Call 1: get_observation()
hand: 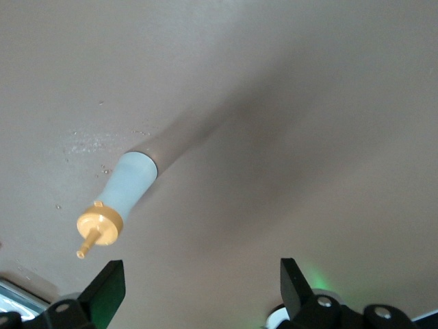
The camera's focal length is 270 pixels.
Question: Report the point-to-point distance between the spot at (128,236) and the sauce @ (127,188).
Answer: 23.3 centimetres.

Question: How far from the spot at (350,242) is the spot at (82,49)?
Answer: 57.7 centimetres.

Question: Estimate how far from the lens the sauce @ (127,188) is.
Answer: 36.2 centimetres.

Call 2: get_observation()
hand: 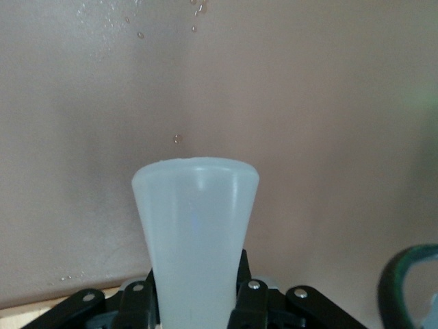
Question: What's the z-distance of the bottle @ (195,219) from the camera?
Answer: 12.3 centimetres.

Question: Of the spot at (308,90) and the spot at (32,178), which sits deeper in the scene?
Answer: The spot at (308,90).

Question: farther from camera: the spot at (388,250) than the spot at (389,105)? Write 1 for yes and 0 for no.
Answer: 1

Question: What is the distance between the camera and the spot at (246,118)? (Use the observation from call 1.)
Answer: 41.3 centimetres.

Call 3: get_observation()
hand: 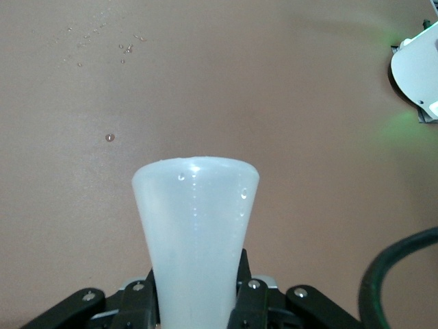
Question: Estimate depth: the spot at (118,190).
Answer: 32.6 centimetres.

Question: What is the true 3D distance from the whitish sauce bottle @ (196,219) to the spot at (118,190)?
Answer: 23.1 centimetres.

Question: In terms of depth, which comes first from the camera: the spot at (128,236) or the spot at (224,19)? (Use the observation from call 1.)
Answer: The spot at (224,19).

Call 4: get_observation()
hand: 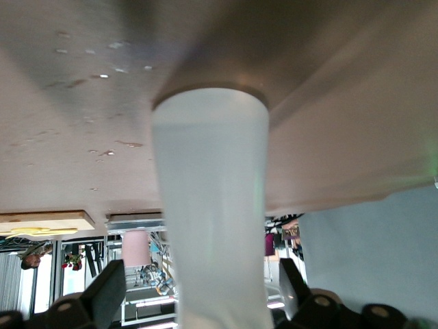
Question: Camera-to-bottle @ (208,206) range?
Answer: 13.7 centimetres.

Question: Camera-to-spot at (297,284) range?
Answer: 11.9 centimetres.

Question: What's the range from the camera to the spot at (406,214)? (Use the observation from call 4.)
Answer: 134.8 centimetres.

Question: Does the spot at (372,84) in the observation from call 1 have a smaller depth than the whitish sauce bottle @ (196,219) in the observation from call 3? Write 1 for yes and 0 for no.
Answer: 0

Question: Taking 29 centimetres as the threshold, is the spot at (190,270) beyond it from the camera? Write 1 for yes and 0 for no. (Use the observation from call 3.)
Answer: 0

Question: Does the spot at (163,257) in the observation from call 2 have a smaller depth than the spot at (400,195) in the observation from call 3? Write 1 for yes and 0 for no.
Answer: 1

